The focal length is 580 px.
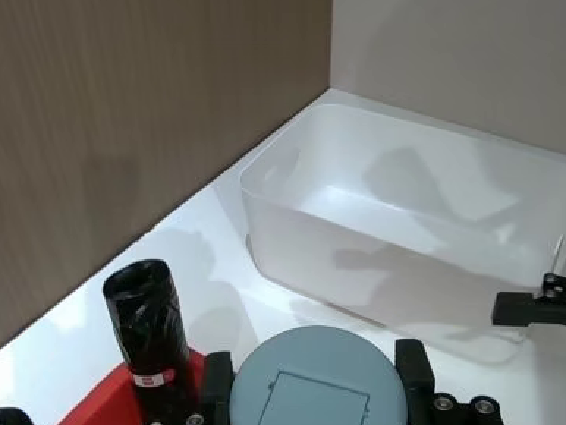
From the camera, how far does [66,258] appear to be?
1.925ft

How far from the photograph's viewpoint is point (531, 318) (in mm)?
286

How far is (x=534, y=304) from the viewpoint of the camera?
0.928ft

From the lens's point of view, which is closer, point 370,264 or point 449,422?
point 449,422

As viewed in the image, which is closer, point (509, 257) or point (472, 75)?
point (509, 257)

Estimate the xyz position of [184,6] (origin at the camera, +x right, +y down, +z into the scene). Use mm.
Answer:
(-103, -215, 593)

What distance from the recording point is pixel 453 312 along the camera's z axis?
0.501 metres

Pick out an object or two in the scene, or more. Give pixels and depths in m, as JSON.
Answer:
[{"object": "pale wall", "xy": [508, 13], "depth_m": 0.727}]

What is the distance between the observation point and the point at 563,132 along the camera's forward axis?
776mm

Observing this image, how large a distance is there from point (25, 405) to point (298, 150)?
1.232ft

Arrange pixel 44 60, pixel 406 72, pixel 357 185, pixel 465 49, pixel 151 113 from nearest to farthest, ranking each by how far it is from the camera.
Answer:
pixel 44 60 < pixel 151 113 < pixel 357 185 < pixel 465 49 < pixel 406 72

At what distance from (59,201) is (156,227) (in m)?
0.159

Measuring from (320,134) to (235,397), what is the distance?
1.764 feet

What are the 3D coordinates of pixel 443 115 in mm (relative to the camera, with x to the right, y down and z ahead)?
(243, -148, 863)

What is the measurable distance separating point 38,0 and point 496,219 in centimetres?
51.8

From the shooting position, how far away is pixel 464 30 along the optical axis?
771 mm

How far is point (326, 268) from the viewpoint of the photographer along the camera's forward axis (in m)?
0.551

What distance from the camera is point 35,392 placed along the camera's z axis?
0.527m
